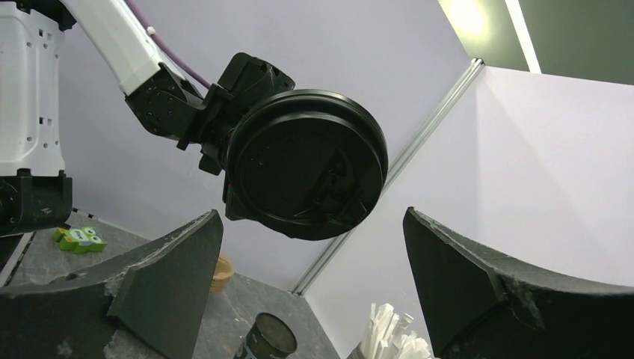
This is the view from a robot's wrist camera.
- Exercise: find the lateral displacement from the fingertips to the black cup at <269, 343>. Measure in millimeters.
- Left: 72 mm.
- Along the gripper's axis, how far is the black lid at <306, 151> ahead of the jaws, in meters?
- 0.032 m.
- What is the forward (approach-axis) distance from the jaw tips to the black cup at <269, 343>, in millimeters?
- 42 mm.
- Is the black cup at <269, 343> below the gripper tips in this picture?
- Yes.
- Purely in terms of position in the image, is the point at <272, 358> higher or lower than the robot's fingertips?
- Lower.
